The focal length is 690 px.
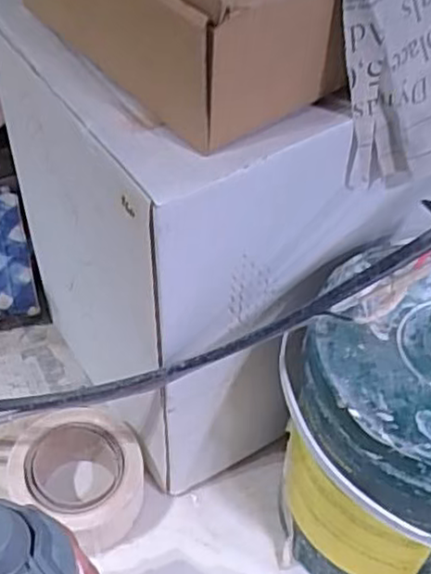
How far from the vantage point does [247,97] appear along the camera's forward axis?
1.264 feet

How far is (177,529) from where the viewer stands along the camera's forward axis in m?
0.532

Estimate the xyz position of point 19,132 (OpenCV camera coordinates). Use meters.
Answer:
(-0.145, -0.112, 0.505)

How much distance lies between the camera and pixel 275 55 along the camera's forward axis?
37.2cm

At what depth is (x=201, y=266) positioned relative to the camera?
38.3 cm

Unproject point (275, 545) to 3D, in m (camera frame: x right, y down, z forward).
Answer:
(0.047, 0.204, 0.530)

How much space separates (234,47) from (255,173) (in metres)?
0.060

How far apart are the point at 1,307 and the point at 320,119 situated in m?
0.357

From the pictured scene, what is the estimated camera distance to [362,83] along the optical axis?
1.249 ft

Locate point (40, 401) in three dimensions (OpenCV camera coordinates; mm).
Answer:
(-122, 79, 461)

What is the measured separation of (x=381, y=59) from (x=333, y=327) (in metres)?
0.145

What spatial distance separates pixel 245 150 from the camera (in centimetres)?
36.9

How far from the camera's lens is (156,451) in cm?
52.0

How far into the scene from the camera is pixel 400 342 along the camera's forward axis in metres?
0.413

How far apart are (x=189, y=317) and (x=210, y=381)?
7.1cm

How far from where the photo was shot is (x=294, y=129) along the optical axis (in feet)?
1.264
